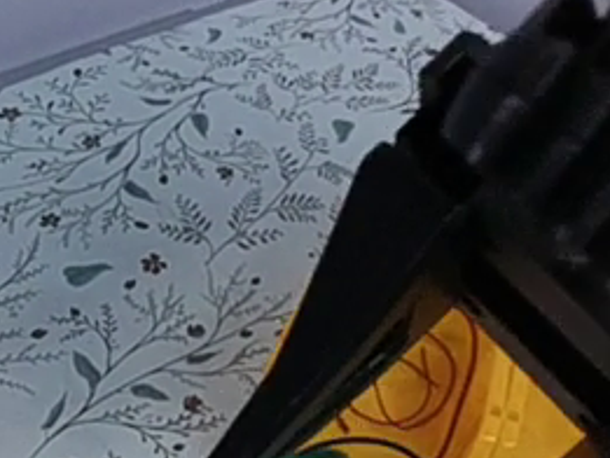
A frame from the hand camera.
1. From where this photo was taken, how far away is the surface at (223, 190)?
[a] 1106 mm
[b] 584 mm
[b]
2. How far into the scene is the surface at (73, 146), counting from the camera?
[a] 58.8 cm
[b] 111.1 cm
[a]
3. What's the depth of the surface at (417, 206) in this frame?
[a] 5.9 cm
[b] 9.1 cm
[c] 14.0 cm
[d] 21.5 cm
[c]
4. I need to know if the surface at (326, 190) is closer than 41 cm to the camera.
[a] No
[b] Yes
[a]
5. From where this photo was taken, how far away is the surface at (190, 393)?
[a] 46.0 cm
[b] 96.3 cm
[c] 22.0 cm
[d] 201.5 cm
[a]
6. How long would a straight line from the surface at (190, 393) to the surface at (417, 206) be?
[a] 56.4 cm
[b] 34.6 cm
[b]
